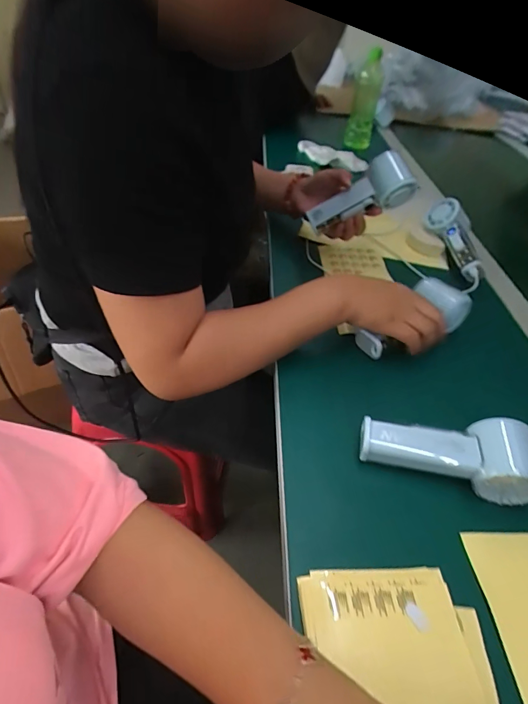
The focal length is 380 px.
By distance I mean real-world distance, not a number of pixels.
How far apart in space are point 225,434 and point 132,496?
1.048ft

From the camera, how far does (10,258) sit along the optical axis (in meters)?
1.145

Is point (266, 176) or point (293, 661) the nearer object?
point (293, 661)

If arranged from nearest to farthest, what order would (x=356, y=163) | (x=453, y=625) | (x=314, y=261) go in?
(x=453, y=625), (x=314, y=261), (x=356, y=163)

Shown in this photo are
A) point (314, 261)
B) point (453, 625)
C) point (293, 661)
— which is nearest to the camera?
point (293, 661)

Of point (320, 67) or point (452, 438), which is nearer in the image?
point (452, 438)

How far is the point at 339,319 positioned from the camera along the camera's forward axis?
0.425 metres

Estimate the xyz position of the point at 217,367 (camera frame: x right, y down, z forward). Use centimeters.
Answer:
(-4.9, 1.7, 40.8)

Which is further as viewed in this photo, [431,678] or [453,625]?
[453,625]

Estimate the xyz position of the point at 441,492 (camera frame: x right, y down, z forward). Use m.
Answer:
(0.162, 0.128, 0.349)

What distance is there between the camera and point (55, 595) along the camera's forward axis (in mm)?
229

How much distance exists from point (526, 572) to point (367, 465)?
0.145 metres

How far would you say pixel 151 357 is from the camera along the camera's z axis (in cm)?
39.5

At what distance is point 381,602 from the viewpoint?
280 mm

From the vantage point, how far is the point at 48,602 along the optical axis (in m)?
0.229

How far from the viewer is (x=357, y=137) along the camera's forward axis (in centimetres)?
100.9

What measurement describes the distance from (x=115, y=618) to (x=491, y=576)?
284 mm

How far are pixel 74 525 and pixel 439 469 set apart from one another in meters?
0.296

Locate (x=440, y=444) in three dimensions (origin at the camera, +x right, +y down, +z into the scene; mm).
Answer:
(160, 84, 349)

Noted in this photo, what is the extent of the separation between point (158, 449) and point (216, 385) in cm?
39.9

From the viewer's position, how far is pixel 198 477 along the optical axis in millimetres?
909

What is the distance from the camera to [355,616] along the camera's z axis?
0.274 meters

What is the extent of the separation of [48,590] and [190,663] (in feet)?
0.305
